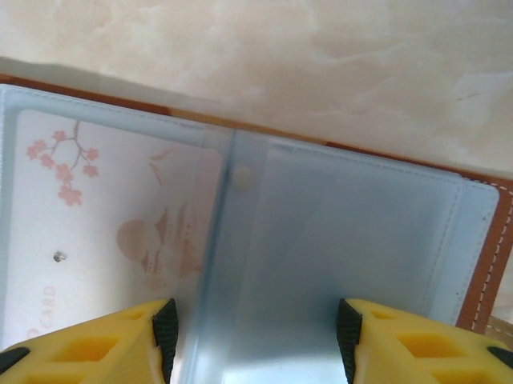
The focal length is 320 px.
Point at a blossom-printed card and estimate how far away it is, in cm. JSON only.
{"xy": [113, 204], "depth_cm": 8.5}
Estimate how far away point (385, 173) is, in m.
0.083
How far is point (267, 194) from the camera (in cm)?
8.4
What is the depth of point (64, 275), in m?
0.089
